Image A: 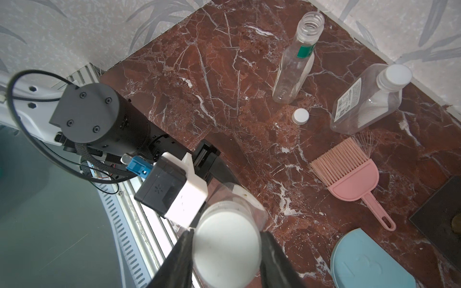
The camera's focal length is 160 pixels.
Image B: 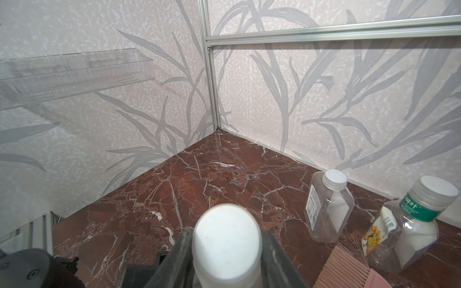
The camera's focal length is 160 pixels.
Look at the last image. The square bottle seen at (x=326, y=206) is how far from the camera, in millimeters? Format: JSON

{"answer_mm": 323}

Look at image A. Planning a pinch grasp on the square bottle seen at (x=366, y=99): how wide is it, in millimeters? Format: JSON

{"answer_mm": 88}

